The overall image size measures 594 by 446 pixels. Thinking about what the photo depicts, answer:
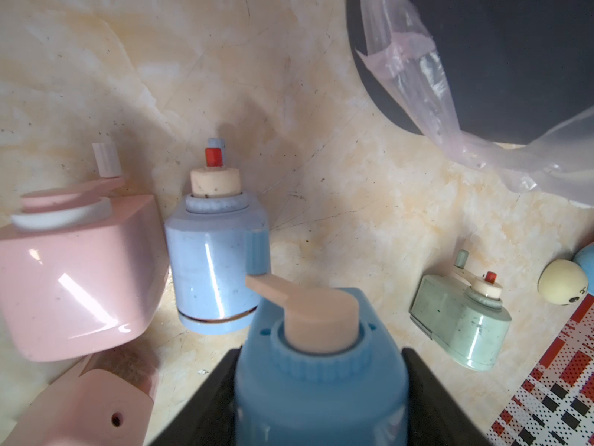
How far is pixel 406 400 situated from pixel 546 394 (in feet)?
2.323

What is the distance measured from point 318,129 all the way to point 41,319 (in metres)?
0.201

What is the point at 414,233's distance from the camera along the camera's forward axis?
279mm

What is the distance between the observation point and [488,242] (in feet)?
1.054

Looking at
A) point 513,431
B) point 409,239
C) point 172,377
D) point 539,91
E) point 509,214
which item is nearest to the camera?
point 539,91

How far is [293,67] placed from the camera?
0.648 ft

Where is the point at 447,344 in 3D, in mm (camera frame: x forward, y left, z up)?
(253, -160, -121)

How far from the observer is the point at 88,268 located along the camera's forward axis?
127 millimetres

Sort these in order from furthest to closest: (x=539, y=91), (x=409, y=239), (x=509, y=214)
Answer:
1. (x=509, y=214)
2. (x=409, y=239)
3. (x=539, y=91)

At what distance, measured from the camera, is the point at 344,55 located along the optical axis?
20.5 cm

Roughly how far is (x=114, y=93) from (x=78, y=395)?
0.184 meters

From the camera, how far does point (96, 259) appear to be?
0.127m

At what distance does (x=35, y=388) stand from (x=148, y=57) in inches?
9.71

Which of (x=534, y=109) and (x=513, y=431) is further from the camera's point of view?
(x=513, y=431)

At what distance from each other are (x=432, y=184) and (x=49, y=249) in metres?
0.303

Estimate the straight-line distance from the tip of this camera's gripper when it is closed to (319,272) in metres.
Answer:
0.163

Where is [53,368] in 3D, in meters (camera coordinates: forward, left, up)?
(0.213, 0.186, -0.105)

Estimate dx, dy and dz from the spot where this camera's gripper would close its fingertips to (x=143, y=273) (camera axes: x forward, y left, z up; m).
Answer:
(0.053, 0.093, 0.023)

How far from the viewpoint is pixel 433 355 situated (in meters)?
0.353

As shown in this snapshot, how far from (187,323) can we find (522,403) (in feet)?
2.418

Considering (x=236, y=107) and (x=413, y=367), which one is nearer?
(x=413, y=367)

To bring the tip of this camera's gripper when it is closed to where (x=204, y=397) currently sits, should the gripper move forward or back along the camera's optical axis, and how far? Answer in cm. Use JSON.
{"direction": "back", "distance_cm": 2.1}

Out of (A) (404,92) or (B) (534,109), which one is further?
(A) (404,92)

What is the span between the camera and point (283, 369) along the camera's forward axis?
0.076 m

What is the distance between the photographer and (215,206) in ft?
0.441

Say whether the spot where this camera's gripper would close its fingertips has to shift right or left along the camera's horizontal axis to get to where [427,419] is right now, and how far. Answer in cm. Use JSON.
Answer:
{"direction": "right", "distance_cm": 2.8}

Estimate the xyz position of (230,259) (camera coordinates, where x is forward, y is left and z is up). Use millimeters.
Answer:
(132, 33, -17)
